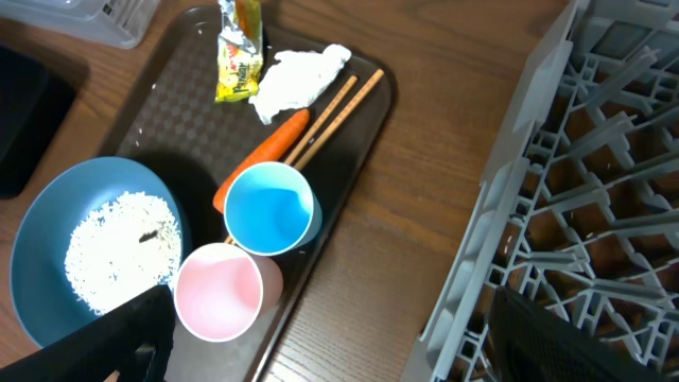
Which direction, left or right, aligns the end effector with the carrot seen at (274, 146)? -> Left
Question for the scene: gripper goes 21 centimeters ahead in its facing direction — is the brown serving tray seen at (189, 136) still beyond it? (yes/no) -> Yes
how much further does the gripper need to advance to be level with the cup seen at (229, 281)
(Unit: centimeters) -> ~16.3 centimeters
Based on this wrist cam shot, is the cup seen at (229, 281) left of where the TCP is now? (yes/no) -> Yes
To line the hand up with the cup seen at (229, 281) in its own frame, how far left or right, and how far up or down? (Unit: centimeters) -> Left: 9.2 centimeters, then down: 12.3 centimeters
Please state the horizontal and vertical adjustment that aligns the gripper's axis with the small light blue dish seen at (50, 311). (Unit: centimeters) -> Left: 29.9 centimeters, then down: 19.2 centimeters
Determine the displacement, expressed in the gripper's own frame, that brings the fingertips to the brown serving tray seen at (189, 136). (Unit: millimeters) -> Left: 174 millimeters, then down: 39 millimeters, then forward: 318 millimeters
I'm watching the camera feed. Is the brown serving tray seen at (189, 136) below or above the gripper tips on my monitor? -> Above
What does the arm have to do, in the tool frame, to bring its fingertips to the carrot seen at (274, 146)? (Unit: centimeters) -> Left: 6.6 centimeters, then down: 3.7 centimeters, then forward: 27.0 centimeters
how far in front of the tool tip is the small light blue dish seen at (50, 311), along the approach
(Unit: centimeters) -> ~19.6 centimeters
